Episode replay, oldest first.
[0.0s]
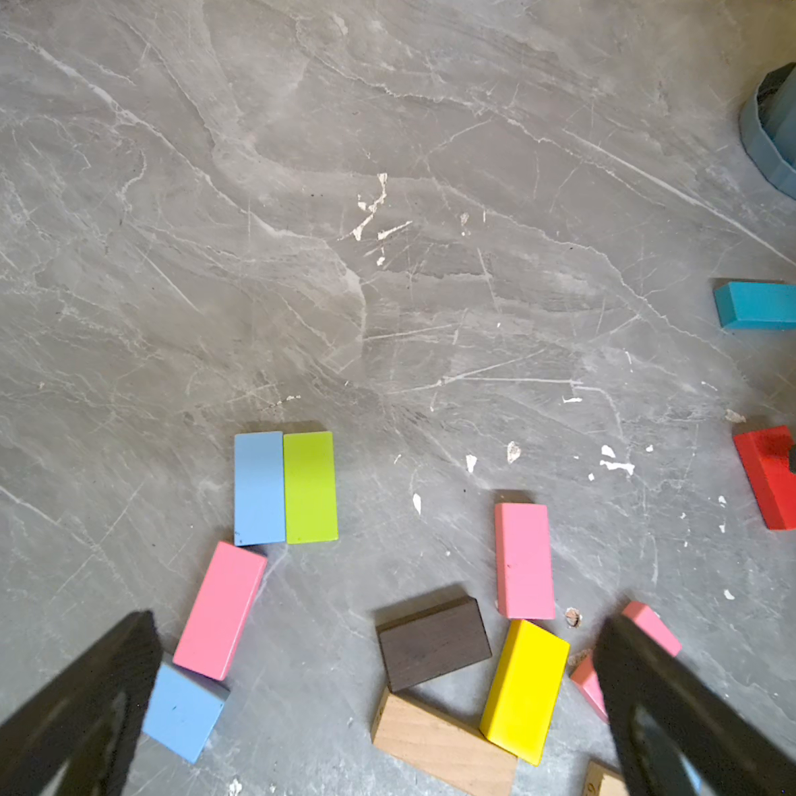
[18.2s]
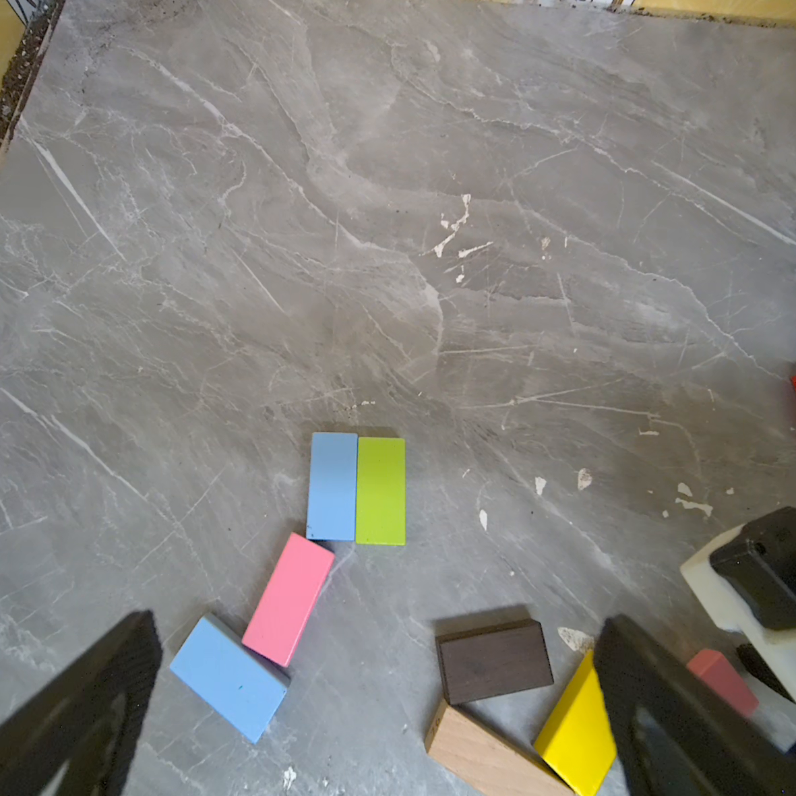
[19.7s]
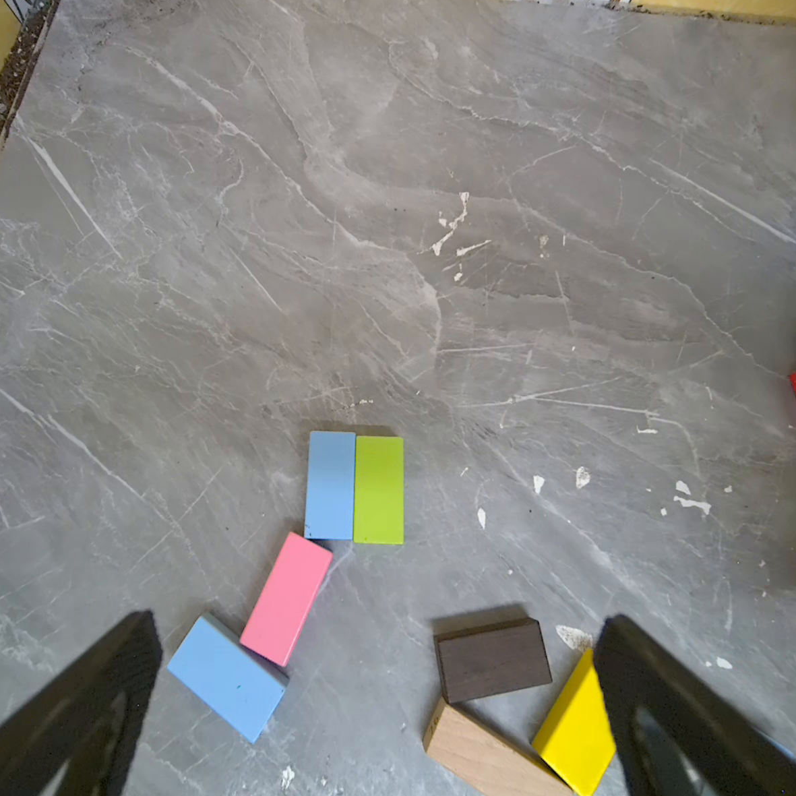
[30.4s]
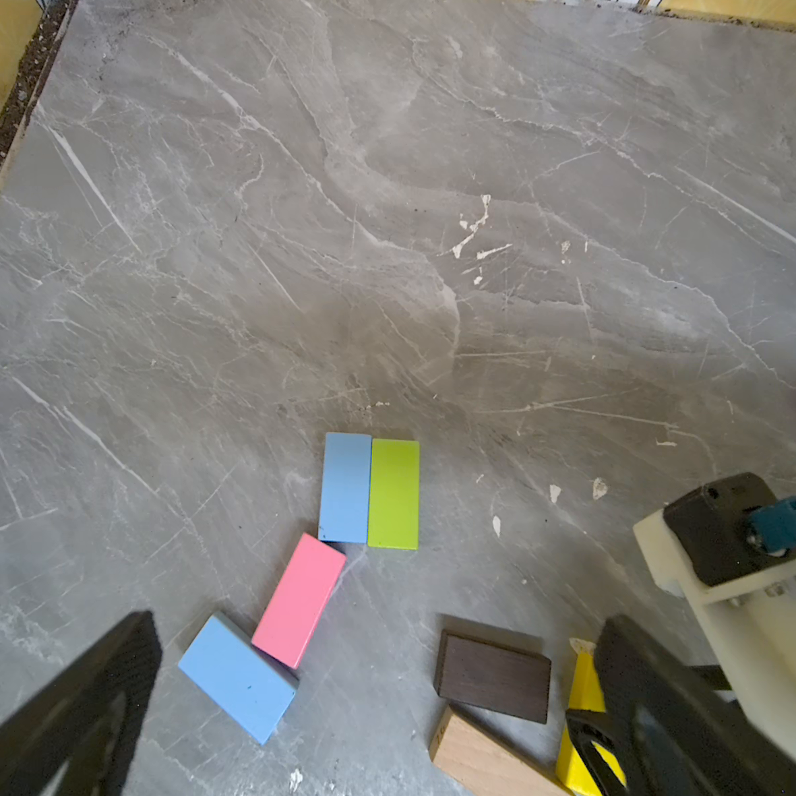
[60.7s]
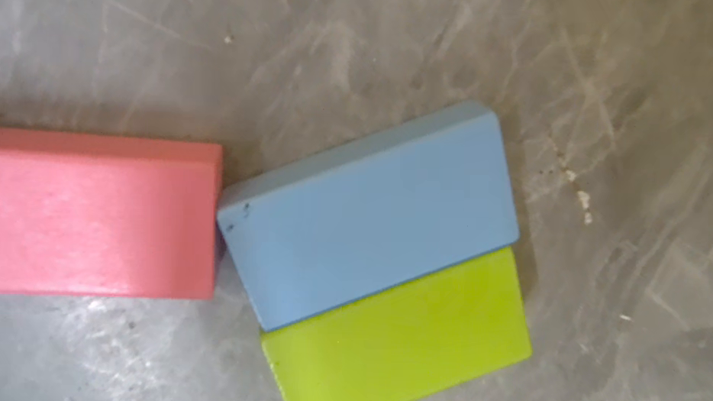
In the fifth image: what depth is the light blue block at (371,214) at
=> About 0.108 m.
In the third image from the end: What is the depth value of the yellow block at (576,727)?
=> Approximately 0.241 m.
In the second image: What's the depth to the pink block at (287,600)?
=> 0.255 m.
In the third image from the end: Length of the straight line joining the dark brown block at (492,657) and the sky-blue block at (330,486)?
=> approx 0.126 m
